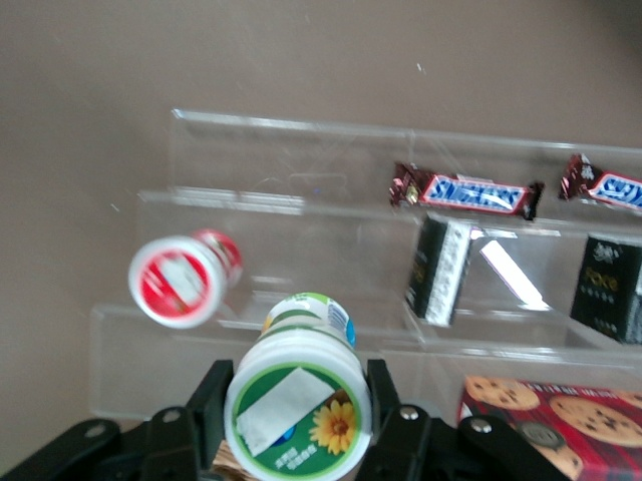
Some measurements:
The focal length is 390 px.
How far is the surface at (411, 286) from where the picture was taken? Answer in inches.
11.9 inches
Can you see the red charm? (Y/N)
N
